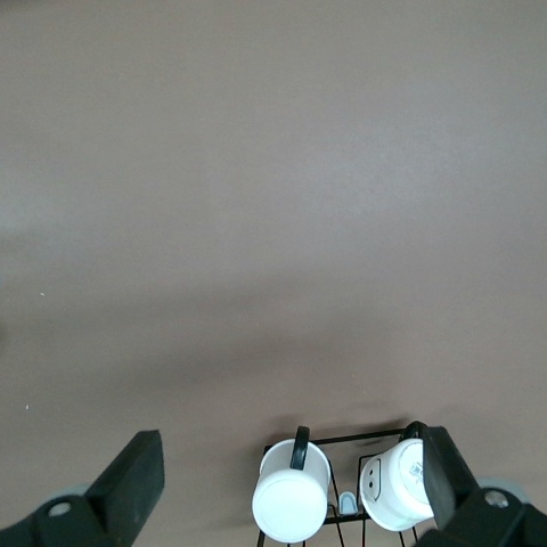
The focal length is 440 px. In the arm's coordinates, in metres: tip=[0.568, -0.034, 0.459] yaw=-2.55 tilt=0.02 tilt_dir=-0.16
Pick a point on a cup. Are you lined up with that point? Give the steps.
Cup: pixel (291, 492)
Where the gripper would land: (316, 283)
Offset right in the image: about -0.029 m
Offset up in the image: about -0.218 m
Image right, in the arm's axes = (cos(yaw), sin(yaw)) = (cos(-2.55), sin(-2.55)) = (-0.830, -0.558)
Image up, in the arm's axes = (-sin(yaw), cos(yaw)) = (0.558, -0.830)
Move = offset right * image right + offset up * image up = -0.029 * (-0.830, -0.558) + (-0.218) * (0.558, -0.830) = (-0.098, 0.197) m
New position = tip + move = (0.568, -0.034) + (-0.098, 0.197) = (0.470, 0.163) m
Distance to move = sqrt((-0.098)^2 + 0.197^2) = 0.220 m
Lined up (within 0.02 m)? 0.220 >= 0.02, so no
